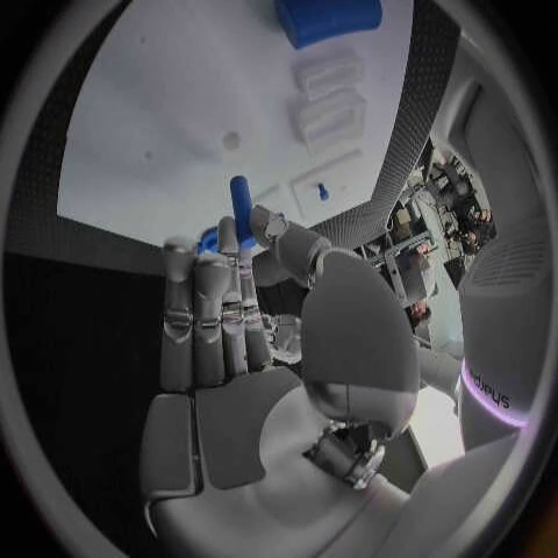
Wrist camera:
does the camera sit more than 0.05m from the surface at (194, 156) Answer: Yep
